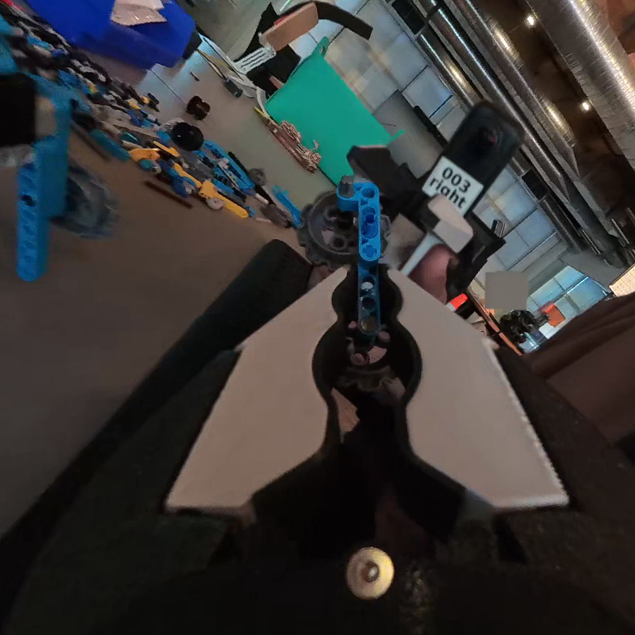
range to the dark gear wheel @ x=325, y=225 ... 15.9 cm
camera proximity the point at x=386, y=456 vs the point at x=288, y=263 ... the point at x=386, y=456
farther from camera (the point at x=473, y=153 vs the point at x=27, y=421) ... the point at x=473, y=153
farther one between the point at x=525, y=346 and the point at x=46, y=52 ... the point at x=525, y=346
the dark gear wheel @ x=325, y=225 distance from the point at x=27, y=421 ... 14.1 cm
